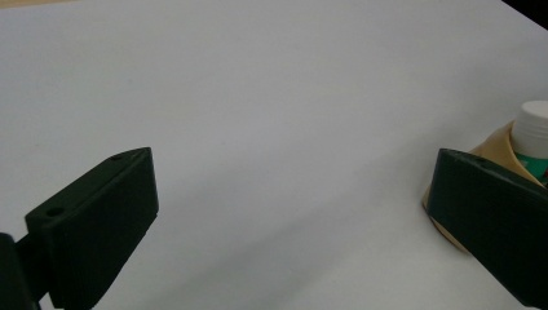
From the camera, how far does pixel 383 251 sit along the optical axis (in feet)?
0.655

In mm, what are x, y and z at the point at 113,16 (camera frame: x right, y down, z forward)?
(-167, -144, 288)

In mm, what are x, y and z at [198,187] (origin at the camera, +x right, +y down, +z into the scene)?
(-55, 24, 203)

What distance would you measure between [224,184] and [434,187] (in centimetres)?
14.7

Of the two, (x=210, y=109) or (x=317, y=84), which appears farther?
(x=317, y=84)

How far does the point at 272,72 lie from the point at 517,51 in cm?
35.6

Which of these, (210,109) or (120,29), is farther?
(120,29)

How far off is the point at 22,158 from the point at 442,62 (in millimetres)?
422

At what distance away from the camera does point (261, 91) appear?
0.264m

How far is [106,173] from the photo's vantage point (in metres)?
0.072

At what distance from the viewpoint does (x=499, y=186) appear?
70mm

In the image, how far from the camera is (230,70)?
0.894ft

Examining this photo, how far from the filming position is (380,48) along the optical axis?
0.333 meters

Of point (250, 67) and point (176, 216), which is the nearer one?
point (176, 216)

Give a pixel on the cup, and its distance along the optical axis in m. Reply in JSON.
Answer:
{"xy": [494, 142], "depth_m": 0.174}

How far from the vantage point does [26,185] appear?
0.184 meters

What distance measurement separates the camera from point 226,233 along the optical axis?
189 mm

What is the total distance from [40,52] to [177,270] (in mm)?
231
